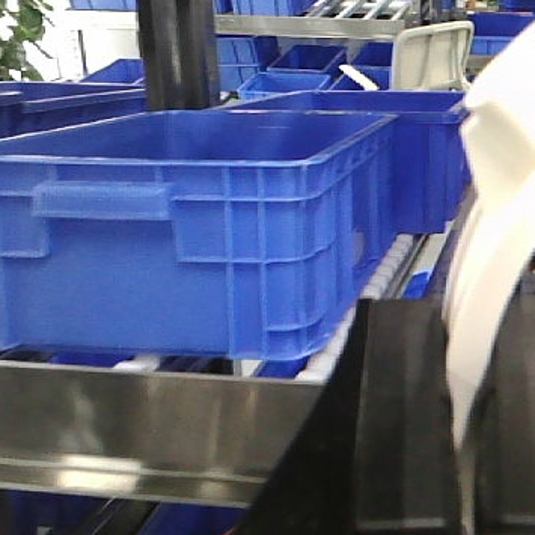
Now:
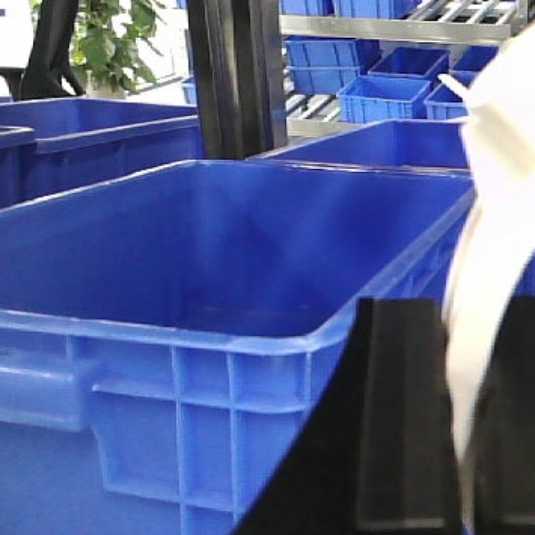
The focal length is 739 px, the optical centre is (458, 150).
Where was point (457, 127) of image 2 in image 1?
[365, 95]
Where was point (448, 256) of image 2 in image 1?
[372, 152]
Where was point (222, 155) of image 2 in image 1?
hidden
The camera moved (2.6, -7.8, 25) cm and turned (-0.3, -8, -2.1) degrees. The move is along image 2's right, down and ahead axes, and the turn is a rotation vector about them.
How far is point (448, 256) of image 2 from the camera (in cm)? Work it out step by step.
In image 1: (372, 152)
Lens distortion: small
Corrected for the turn = (372, 152) rotated by (0.3, 8, 2.1) degrees = (476, 147)
Shift in y = 147 - 256 = -109 px
Pixels from centre = 147 - 150 = -3 px
Depth = (focal length · move down - pixels from centre · move ahead) / shift = (739 · (-7.8) - (-3) · 25) / (-109) = (-5764.2 - (-75)) / (-109) = -5689.2 / (-109) = 52.2 cm
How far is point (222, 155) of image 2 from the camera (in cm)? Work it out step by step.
In image 1: hidden, so can't triangulate
Estimated depth ≈ 107.6 cm
